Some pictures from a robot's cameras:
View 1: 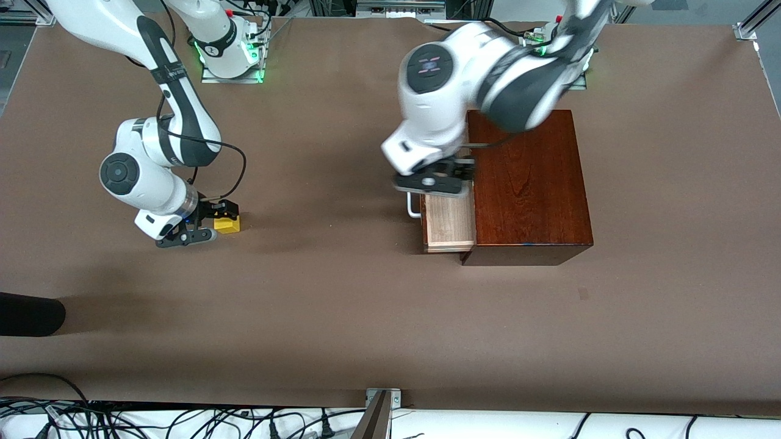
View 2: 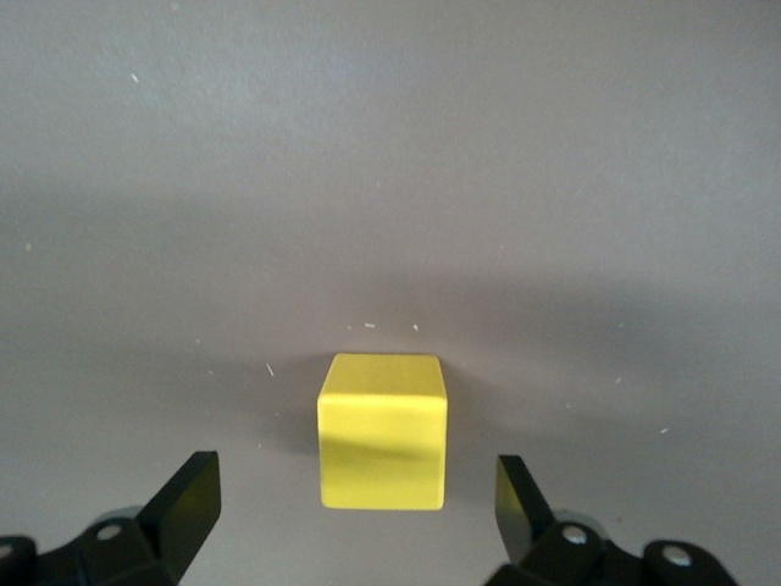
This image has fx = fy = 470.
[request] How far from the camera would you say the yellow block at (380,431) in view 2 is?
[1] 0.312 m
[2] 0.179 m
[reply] 2
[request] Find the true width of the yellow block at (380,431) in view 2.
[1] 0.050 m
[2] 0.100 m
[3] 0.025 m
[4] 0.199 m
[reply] 1
